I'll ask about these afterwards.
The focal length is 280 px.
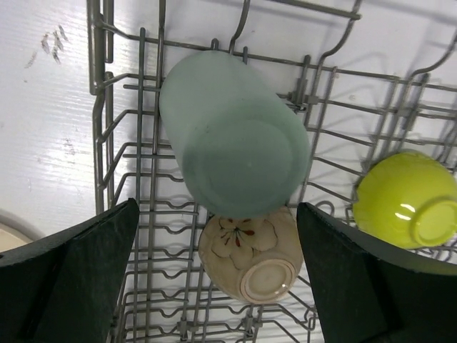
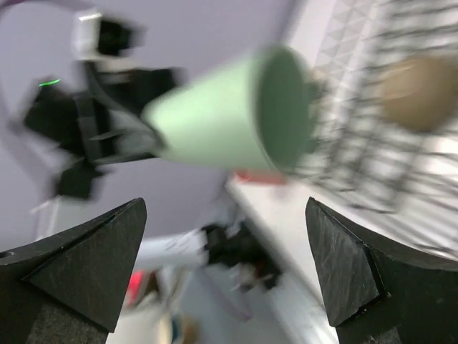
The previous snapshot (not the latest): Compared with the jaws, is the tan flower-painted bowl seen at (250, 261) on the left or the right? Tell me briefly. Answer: Right.
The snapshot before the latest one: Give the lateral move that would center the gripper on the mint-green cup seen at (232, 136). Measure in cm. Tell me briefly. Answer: 0.8 cm right, approximately.
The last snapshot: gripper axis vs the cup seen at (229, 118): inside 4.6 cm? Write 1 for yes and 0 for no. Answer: 1
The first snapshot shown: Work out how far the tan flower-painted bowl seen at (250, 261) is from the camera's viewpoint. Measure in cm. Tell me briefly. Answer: 24.5 cm from the camera.
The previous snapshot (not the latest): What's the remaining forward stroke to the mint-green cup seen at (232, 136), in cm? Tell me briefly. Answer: 0.7 cm in the pointing direction.
